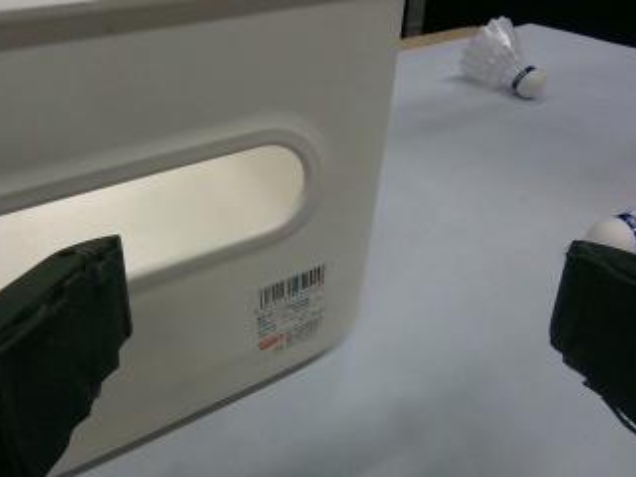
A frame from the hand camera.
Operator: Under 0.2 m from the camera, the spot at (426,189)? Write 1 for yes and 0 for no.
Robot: 0
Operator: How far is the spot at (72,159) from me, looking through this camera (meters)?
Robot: about 0.088 m
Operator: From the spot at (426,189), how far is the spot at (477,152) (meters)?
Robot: about 0.074 m
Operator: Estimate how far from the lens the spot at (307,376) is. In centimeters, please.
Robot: about 18.2 cm
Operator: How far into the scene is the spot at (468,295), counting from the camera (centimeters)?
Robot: about 22.0 cm
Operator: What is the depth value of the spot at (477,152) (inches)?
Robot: about 13.3 in
